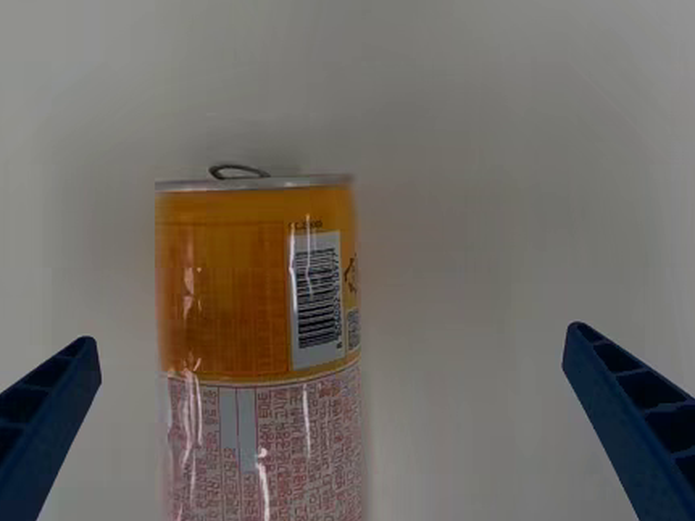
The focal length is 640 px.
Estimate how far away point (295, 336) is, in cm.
14.6
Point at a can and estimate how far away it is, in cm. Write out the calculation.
Pixel: (258, 305)
Edge pixels: (166, 425), (360, 422)
Span in pixels = √((360 − 166)² + (425 − 422)²) = 194 px
Physical span ≈ 4.8 cm
Depth = focal length × physical span ÷ span in pixels = 640 × 4.8 ÷ 194 = 15.8 cm
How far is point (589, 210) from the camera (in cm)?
18.8
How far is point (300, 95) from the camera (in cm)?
19.5
